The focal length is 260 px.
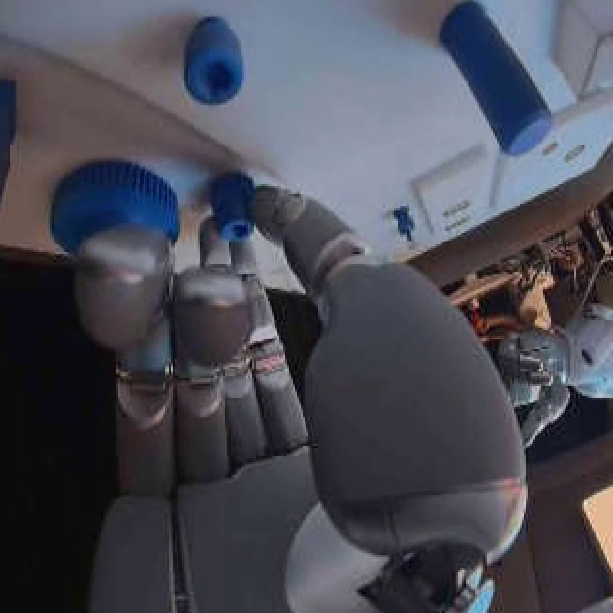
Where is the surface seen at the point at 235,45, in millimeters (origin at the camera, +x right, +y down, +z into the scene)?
(-15, -44, 43)

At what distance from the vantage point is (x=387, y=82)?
74 millimetres

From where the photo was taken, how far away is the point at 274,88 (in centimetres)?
6.8

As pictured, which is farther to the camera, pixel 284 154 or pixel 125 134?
pixel 284 154

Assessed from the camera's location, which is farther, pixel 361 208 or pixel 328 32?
pixel 361 208

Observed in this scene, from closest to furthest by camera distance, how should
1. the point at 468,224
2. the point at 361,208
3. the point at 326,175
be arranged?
1. the point at 326,175
2. the point at 361,208
3. the point at 468,224

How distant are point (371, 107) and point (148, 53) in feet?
0.25

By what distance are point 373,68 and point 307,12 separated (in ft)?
0.09

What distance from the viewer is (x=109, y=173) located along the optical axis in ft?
0.25

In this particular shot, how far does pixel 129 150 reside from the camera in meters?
0.08

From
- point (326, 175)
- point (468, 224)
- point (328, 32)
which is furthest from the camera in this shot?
point (468, 224)

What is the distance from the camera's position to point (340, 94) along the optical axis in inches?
2.99

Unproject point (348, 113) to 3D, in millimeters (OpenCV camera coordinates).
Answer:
(15, -57, 86)

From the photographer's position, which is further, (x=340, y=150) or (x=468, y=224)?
(x=468, y=224)

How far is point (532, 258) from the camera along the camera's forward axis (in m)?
1.03

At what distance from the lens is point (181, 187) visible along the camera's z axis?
106 mm

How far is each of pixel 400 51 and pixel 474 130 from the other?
7.9 cm

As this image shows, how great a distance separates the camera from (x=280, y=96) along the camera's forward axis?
0.233ft

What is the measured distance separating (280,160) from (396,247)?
0.598 feet

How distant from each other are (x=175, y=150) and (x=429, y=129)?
11.1cm

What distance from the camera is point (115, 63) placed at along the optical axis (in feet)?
0.14

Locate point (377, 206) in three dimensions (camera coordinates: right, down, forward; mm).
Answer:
(49, -55, 171)

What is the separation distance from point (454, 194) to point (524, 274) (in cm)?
145.0
